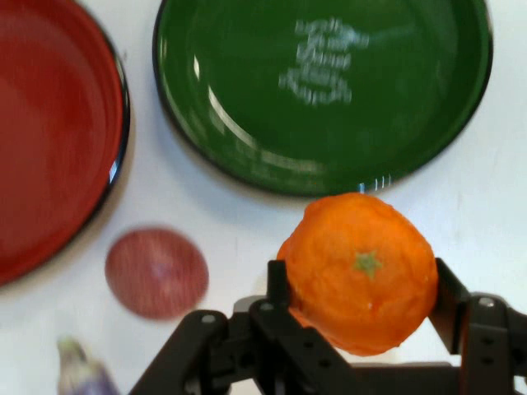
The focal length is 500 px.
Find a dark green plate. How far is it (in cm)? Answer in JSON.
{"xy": [306, 96], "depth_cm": 35.8}
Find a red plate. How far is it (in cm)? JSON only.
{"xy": [64, 107], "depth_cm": 36.2}
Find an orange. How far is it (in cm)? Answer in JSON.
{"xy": [361, 263], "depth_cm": 15.9}
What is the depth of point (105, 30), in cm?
38.1
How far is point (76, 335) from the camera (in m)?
0.341
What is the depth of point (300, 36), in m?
0.367
